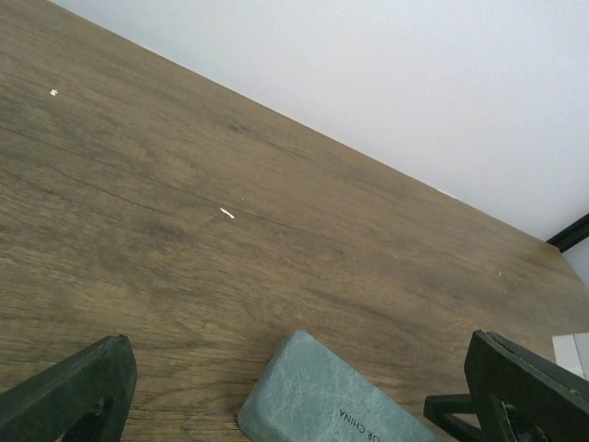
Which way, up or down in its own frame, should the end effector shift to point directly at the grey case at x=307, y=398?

Down.

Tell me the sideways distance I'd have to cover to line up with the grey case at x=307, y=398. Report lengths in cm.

Right by 0.5 cm.

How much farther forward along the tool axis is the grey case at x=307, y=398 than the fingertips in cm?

7.2 cm.

